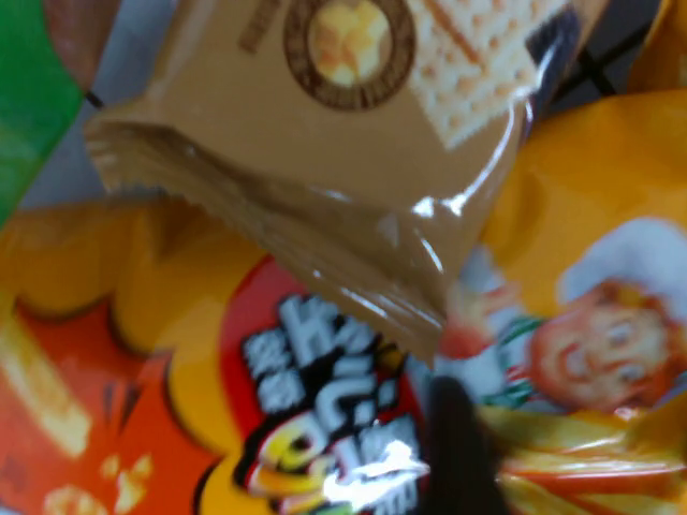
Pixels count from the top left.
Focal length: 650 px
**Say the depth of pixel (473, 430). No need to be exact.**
92 mm.

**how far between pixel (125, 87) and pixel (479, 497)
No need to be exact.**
135 mm.

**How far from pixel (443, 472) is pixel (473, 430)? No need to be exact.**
12 mm.

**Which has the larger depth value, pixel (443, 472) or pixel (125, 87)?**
Pixel (125, 87).

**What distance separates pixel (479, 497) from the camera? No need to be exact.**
76 mm.

